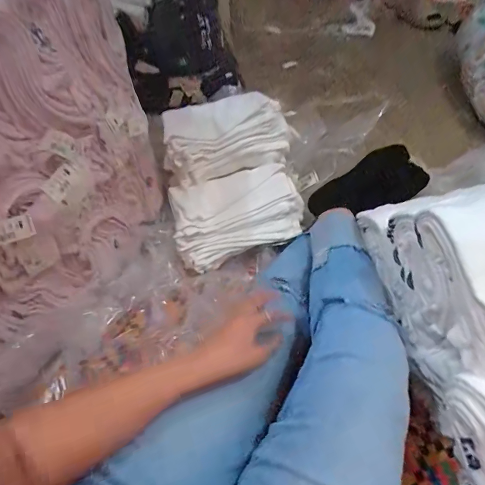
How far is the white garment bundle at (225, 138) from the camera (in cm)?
76.0
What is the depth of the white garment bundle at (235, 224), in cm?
70.4
